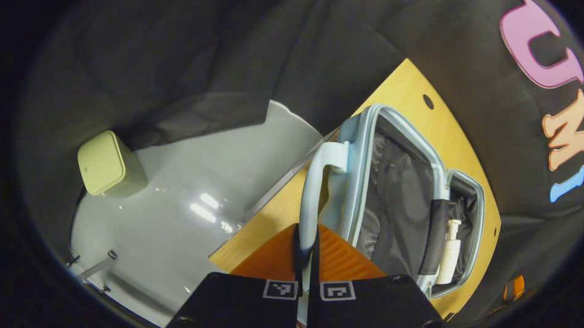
Is pixel (269, 118) farther from the camera than pixel (372, 77), or is it the other way around? Answer in a sentence. Pixel (269, 118) is the farther one.
What's the distance between the pump bottle near (448, 253) and pixel (320, 59) in inches? Roughly is fine. Answer in a sentence. That's roughly 33 inches.
How far off is the pump bottle near (448, 253) from whoever took this picture in inches? Roughly is fine. Tell me briefly. 11 inches from the camera.
